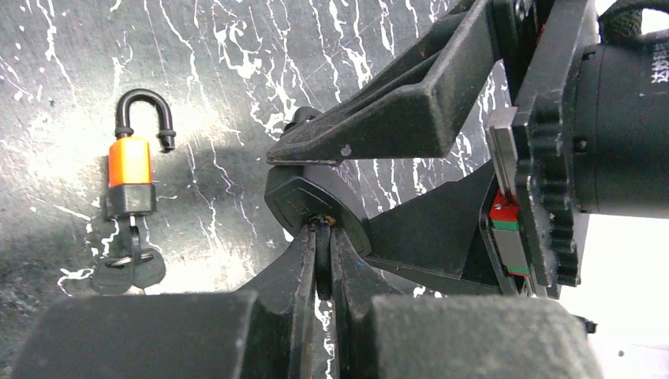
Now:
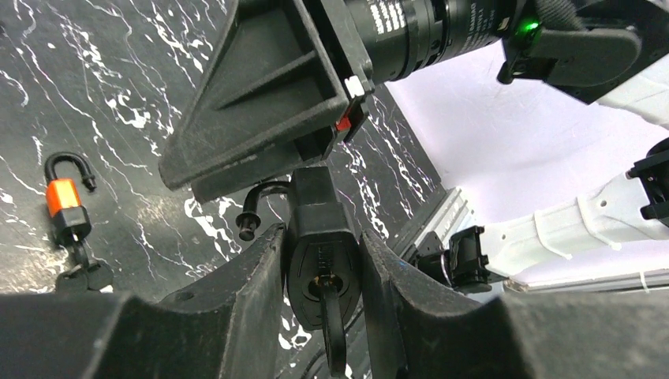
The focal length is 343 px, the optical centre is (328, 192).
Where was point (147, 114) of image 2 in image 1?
[257, 62]
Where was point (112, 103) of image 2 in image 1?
[221, 35]
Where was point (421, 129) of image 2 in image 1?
hidden
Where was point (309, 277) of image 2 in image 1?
moved
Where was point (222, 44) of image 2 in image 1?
moved
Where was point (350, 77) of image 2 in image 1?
moved
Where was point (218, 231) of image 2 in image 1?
hidden
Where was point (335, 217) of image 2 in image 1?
moved
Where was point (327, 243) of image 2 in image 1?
moved
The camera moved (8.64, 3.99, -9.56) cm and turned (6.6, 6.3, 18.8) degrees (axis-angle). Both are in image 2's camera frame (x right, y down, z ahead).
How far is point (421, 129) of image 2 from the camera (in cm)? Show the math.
Same point in image 1: hidden, so can't triangulate
Depth ~ 77.4 cm
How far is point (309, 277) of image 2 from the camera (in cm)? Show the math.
Same point in image 1: it moved, so can't triangulate
Depth ~ 12.9 cm
